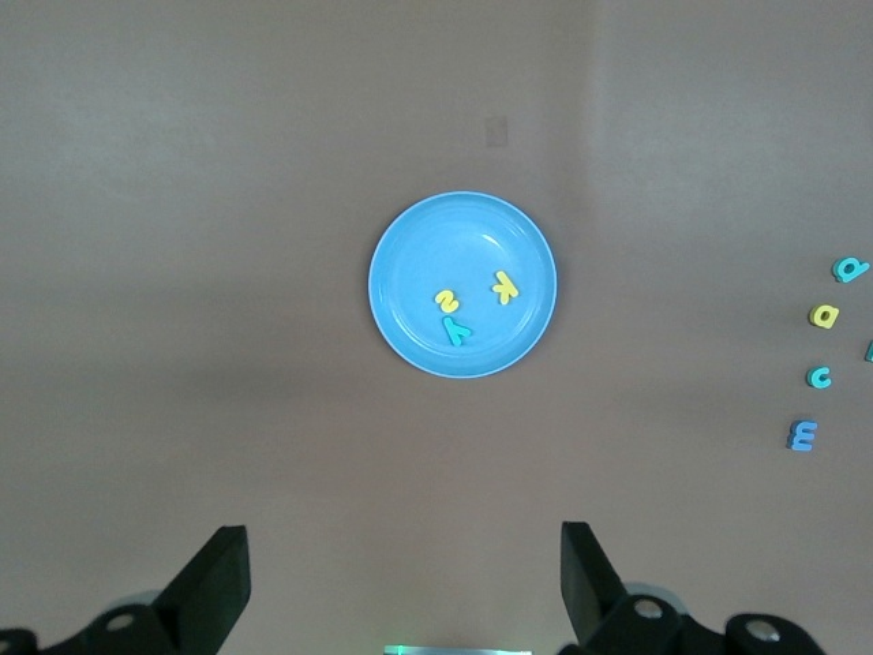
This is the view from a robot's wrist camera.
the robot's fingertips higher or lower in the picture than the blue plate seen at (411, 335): lower
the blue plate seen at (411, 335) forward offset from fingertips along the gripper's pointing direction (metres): 0.423
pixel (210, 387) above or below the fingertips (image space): above
